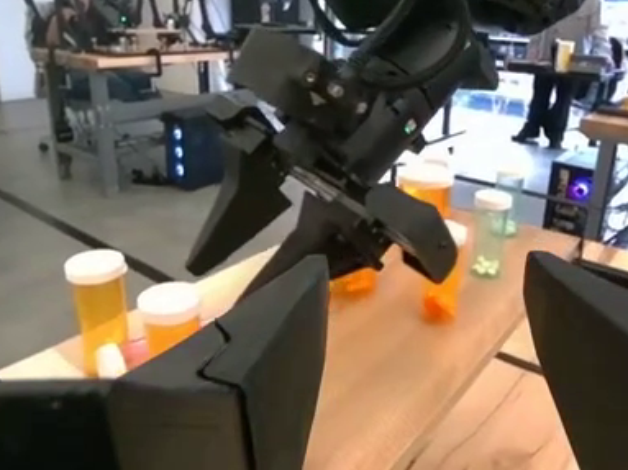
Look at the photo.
The gap between the jaw tips and the white round cap near (494, 198) is about 11.1 inches.
